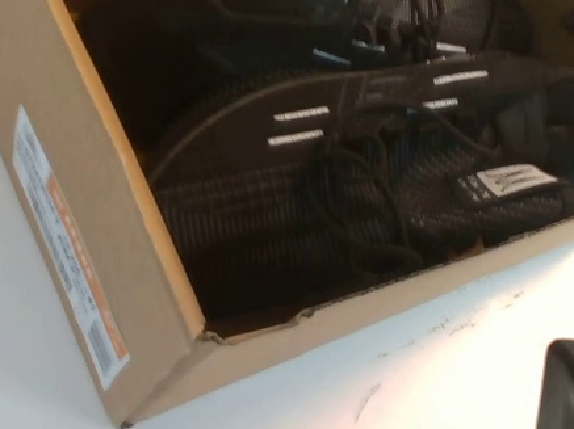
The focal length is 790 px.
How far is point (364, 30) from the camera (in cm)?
37.6
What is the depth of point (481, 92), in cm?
37.5
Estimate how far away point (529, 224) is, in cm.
34.4
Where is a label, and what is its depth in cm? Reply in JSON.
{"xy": [68, 248], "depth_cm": 30.5}
